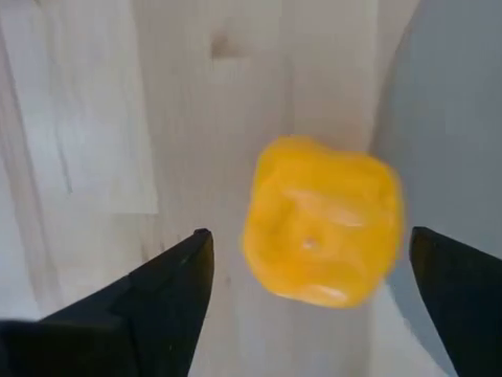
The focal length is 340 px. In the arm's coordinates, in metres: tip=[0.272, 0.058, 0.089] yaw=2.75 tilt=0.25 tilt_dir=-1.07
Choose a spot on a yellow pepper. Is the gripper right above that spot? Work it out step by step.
Yellow pepper: at (323, 229)
Going straight down, the gripper lands at: (316, 221)
Error right in the picture ~ 0.002 m
Error up in the picture ~ -0.003 m
Picture right, in the arm's axes = (cos(yaw), sin(yaw)) = (cos(2.75), sin(2.75)) = (-0.924, 0.382)
Picture up, in the arm's axes = (-sin(yaw), cos(yaw)) = (-0.382, -0.924)
Move = error right * picture right + error up * picture up = 0.002 * (-0.924, 0.382) + (-0.003) * (-0.382, -0.924) = (-0.001, 0.004) m
New position = tip + move = (0.272, 0.058) + (-0.001, 0.004) = (0.271, 0.062) m
Length of the move = sqrt((-0.001)**2 + 0.004**2) = 0.004 m
Lined up (within 0.02 m)? 0.004 < 0.02, so yes
